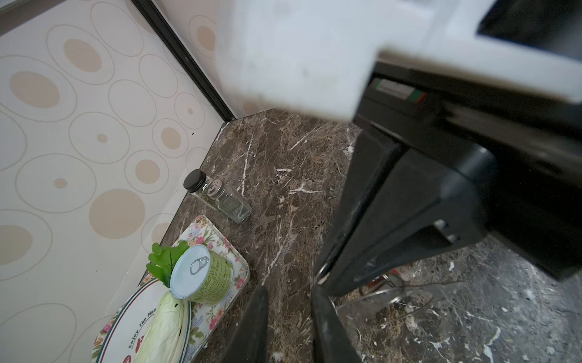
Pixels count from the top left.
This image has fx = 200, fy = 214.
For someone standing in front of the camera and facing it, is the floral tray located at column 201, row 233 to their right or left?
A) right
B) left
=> A
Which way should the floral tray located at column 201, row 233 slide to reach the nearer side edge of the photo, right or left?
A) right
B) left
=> B
